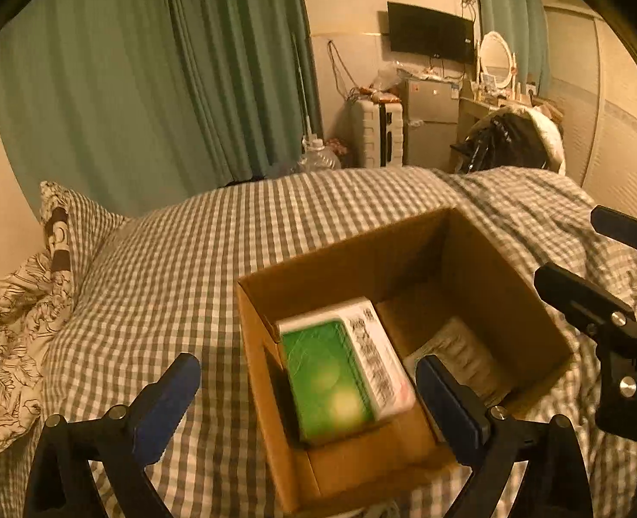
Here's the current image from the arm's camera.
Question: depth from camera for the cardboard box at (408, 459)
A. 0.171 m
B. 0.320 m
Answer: A. 0.171 m

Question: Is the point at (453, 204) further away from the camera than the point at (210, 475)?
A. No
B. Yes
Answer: B. Yes

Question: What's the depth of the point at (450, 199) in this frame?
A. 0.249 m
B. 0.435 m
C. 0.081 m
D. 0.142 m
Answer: B. 0.435 m

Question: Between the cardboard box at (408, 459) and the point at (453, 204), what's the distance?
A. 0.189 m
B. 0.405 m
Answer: B. 0.405 m

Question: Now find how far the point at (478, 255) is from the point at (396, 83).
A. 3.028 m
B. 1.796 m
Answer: B. 1.796 m

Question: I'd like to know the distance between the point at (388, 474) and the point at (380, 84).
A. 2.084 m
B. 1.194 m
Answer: A. 2.084 m

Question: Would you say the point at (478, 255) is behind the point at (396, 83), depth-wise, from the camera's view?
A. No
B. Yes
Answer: A. No

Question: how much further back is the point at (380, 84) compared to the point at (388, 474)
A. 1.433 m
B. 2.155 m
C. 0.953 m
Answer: A. 1.433 m

